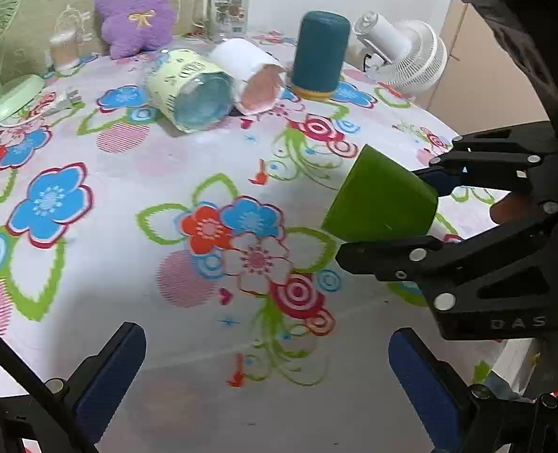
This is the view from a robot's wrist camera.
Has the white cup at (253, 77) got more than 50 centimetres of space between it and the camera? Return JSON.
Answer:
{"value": false}
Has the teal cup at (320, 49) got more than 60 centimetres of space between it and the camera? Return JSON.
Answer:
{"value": false}
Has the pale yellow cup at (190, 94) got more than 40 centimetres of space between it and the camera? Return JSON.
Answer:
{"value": false}
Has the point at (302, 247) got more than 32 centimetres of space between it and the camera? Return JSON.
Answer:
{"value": false}
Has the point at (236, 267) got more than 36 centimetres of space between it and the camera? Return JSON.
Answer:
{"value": false}
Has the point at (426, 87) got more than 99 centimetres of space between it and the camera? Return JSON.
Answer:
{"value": false}
